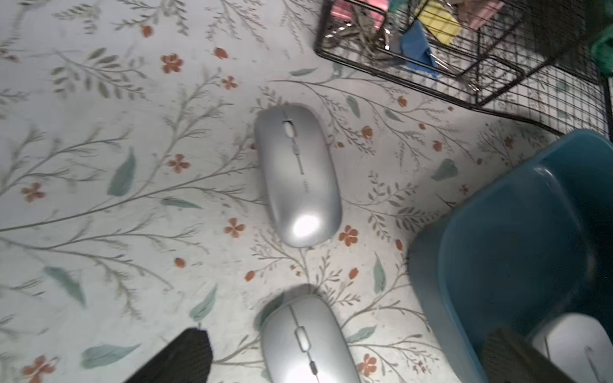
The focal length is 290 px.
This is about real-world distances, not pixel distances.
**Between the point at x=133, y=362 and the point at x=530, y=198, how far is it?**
About 37.6cm.

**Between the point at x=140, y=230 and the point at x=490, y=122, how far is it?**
About 34.6cm.

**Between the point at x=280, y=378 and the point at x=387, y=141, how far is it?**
About 20.0cm.

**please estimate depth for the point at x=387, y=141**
About 27.4cm.

